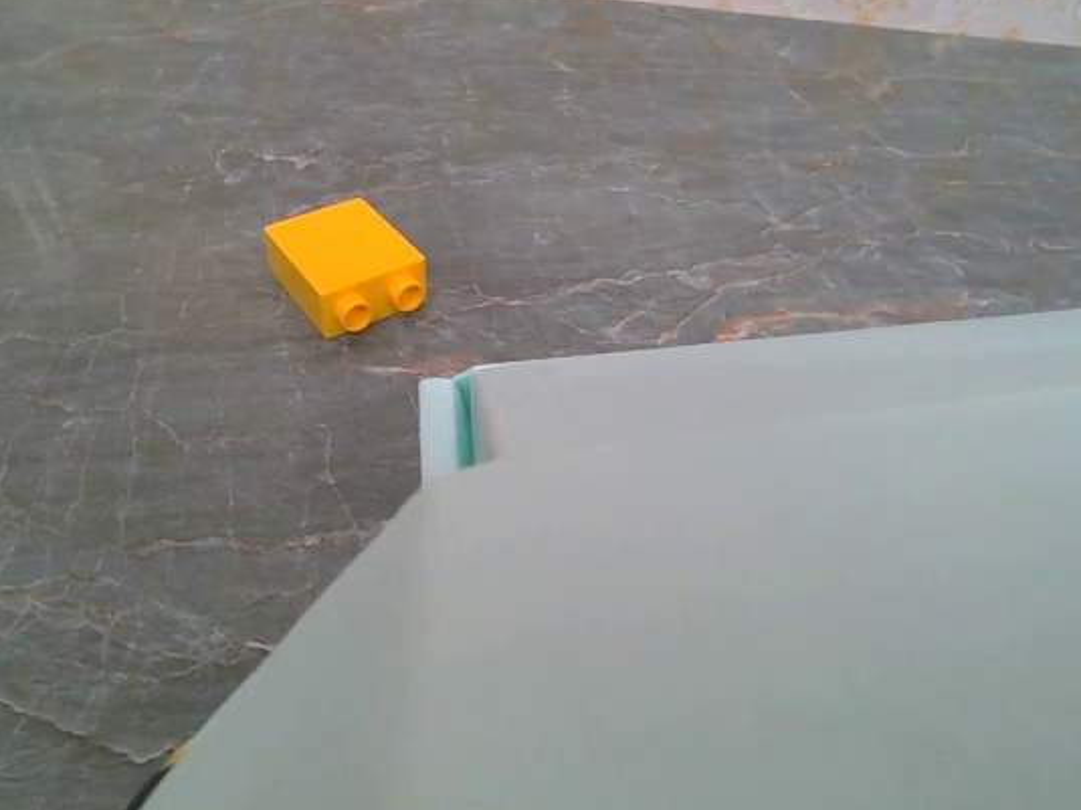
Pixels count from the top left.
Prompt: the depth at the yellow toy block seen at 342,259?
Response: 215 mm, roughly.

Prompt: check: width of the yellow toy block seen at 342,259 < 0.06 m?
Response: Yes.

